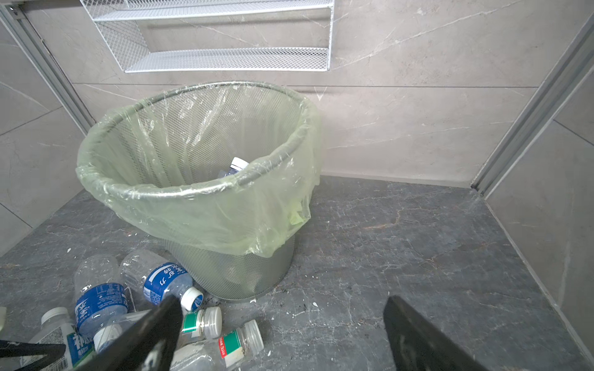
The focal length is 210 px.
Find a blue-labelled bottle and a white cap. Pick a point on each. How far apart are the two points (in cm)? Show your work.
Blue-labelled bottle: pixel (153, 276), depth ≈ 35.3 cm
White cap: pixel (58, 311), depth ≈ 34.2 cm
Gap across the image ≈ 15.8 cm
Depth gap = 35.3 - 34.2 = 1.1 cm
Total distance = √(gap across the image² + depth gap²) = √(15.8² + 1.1²) = 15.8 cm
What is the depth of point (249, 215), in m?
0.208
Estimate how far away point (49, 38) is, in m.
0.540
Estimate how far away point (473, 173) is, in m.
0.559
